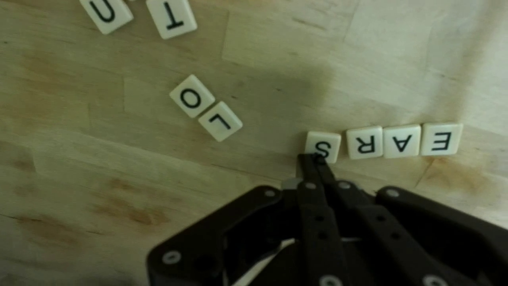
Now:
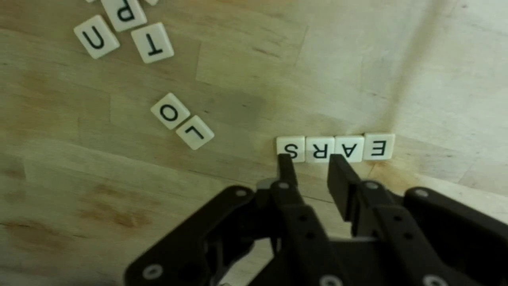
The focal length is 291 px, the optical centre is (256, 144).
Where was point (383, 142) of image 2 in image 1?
[447, 134]
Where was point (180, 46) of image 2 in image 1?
[205, 17]
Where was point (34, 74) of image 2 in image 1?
[38, 53]
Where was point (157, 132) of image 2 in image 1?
[177, 120]
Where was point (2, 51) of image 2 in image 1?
[1, 27]
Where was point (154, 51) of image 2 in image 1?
[173, 23]
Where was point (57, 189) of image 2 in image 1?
[69, 183]
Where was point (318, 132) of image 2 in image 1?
[367, 121]
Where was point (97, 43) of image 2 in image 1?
[107, 15]
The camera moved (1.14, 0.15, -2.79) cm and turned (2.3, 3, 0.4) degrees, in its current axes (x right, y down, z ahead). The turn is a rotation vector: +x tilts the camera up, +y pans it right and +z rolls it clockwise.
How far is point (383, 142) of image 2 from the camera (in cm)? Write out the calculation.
In image 1: (447, 134)
Lens distortion: small
With the camera's turn undone = (447, 134) rotated by (-2.3, -3, -0.4) degrees = (426, 145)
Disparity in x = 426 − 383 = 43 px
Pixels from centre = 426 − 256 = 170 px
Depth = (focal length × move right − pixels from centre × move ahead) / disparity = (291 × 1.14 − 170 × (-2.79)) / 43 = (331.74 − (-474.3)) / 43 = 806.04 / 43 = 18.7 cm
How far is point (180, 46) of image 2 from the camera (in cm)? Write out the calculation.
In image 1: (205, 17)
Lens distortion: small
With the camera's turn undone = (205, 17) rotated by (-2.3, -3, -0.4) degrees = (189, 30)
Disparity in y = 30 − 46 = -16 px
Pixels from centre = 30 − 144 = -114 px
Depth = (focal length × move down − pixels from centre × move ahead) / disparity = (291 × 0.15 − (-114) × (-2.79)) / (-16) = (43.65 − 318.06) / (-16) = -274.41 / (-16) = 17.2 cm
